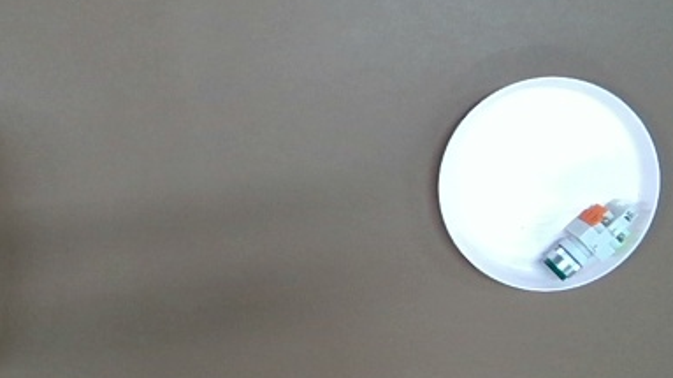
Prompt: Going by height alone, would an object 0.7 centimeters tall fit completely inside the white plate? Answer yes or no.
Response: Yes

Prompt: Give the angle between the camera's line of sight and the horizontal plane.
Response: 82 degrees

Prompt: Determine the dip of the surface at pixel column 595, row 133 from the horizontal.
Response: 2 degrees

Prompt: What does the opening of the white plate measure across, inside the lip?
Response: 17.4 centimeters

